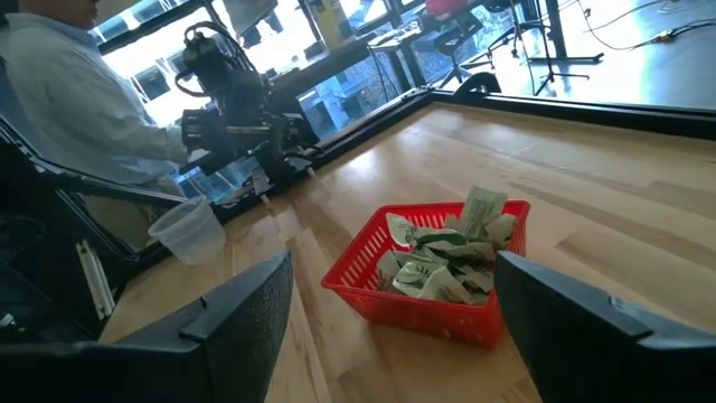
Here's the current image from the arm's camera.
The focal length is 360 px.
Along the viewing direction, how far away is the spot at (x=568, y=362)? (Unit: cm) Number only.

7.4

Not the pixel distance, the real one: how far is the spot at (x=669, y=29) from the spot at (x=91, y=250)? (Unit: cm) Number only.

302.0

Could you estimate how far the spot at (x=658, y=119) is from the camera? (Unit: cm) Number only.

37.5

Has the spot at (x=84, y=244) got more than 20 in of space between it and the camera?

Yes.

